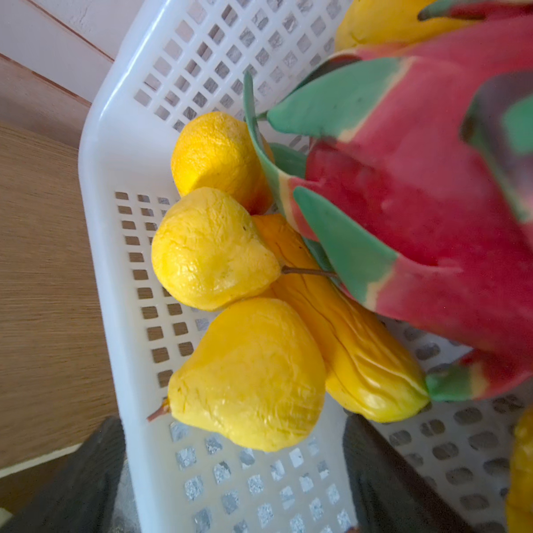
### how far is the yellow lemon-like fruit near x=245, y=389 from the white basket near x=206, y=485 in real life
I need it in mm. Return JSON.
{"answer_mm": 48}

### In the real world, how wide is the small yellow fruit near x=215, y=265? I need it in mm. Return JSON.
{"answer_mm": 47}

### What would you say the width of the yellow lemon-like fruit near x=245, y=389 is? I need it in mm. Return JSON.
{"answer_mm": 51}

